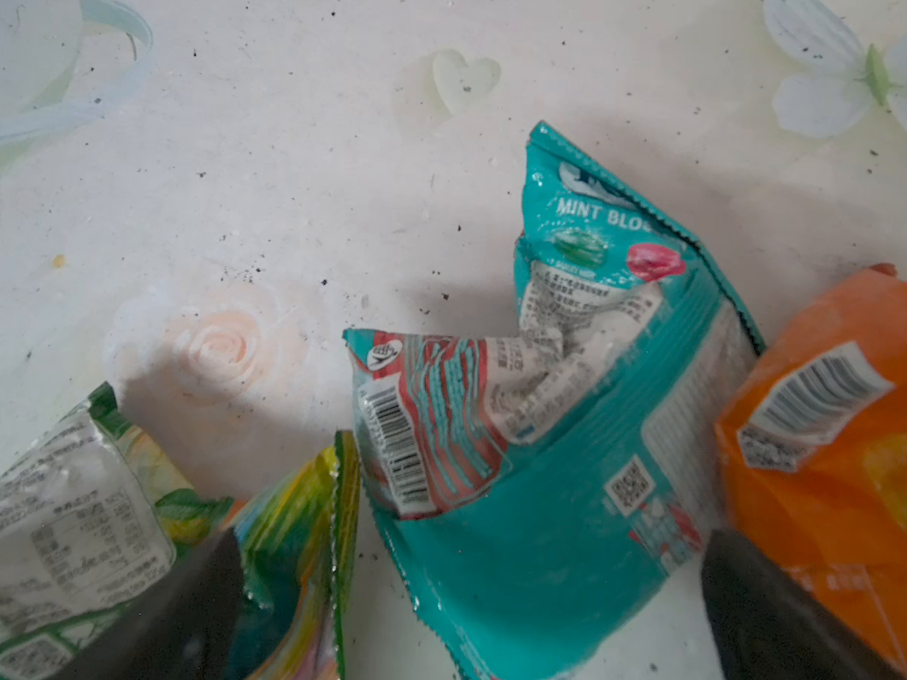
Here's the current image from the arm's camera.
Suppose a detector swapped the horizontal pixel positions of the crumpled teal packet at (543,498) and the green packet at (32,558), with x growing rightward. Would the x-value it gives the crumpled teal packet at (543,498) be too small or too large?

too small

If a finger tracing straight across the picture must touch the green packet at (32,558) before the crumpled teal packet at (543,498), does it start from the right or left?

left

